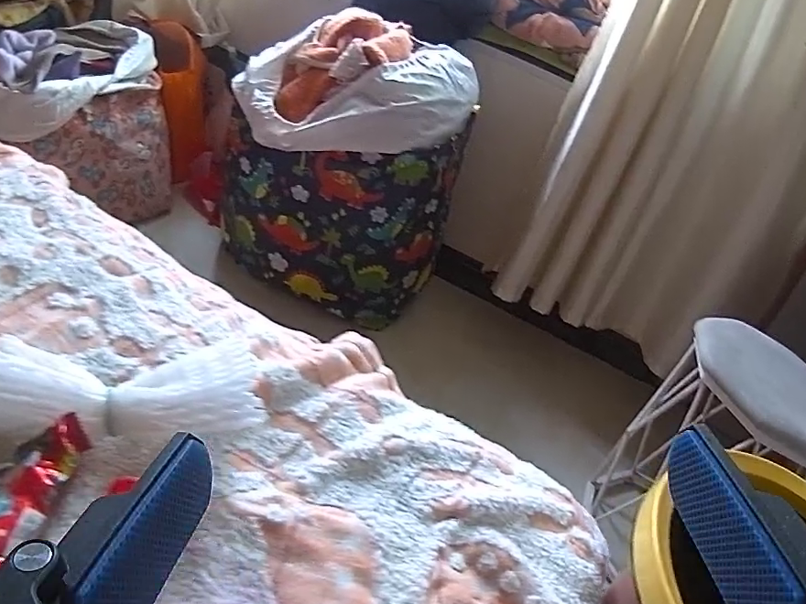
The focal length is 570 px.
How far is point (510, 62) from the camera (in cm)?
129.6
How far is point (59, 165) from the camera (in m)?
1.007
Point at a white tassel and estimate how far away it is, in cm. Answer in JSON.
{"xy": [201, 392], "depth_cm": 24.2}
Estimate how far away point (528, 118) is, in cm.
131.5
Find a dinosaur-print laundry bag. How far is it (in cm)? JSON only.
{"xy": [343, 231], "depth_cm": 111.6}
